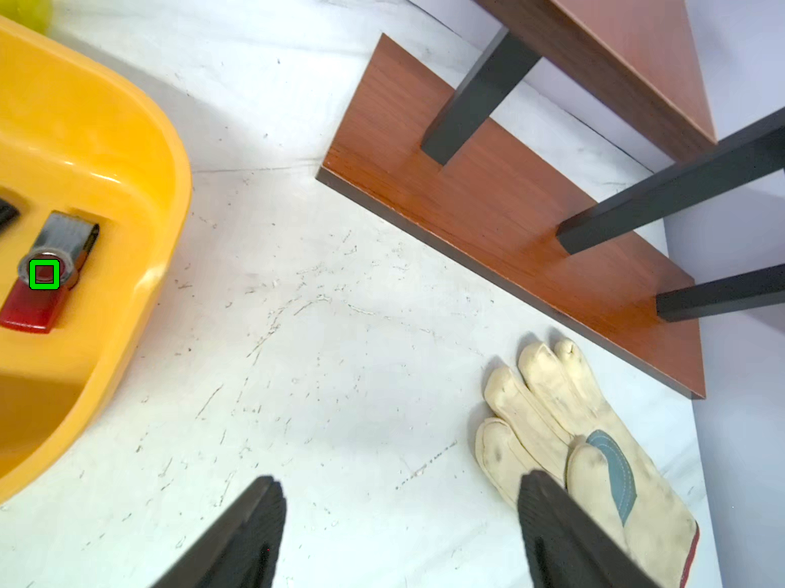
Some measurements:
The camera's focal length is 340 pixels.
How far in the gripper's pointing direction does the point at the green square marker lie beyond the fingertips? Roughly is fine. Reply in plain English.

Roughly 8 cm.

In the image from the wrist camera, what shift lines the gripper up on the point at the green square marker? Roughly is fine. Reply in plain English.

It needs 17 cm to the left and 3 cm up.

